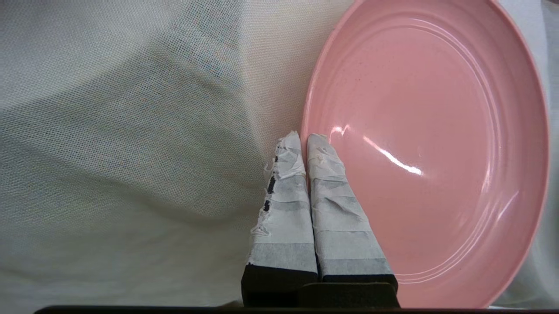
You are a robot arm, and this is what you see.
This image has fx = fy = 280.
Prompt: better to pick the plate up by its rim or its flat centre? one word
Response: Rim

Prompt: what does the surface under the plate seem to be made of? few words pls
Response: woven fabric

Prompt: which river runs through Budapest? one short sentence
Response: The Danube runs through Budapest.

Prompt: How long would a straight line from point <88, 113> to the pink plate near <427, 148> be in m? Roughly is fine. Leave out the unit.
Response: 0.19

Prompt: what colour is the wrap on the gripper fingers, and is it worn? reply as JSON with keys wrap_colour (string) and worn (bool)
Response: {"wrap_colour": "white", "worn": true}

